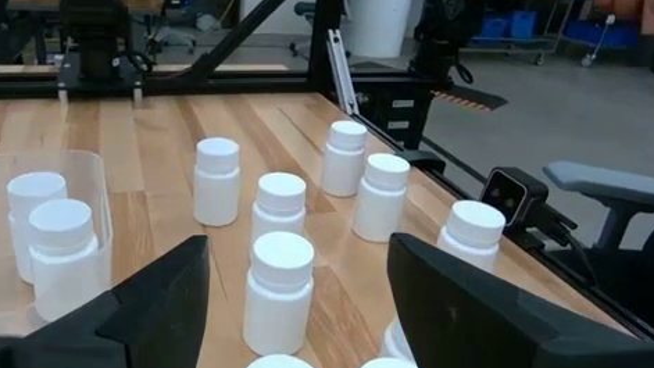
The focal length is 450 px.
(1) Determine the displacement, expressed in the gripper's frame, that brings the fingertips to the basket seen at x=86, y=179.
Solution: left 142 mm, then down 62 mm, then forward 217 mm
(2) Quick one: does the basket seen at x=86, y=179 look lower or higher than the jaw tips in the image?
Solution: higher
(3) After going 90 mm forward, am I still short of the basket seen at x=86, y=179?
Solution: yes
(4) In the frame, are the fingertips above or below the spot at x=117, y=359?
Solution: above
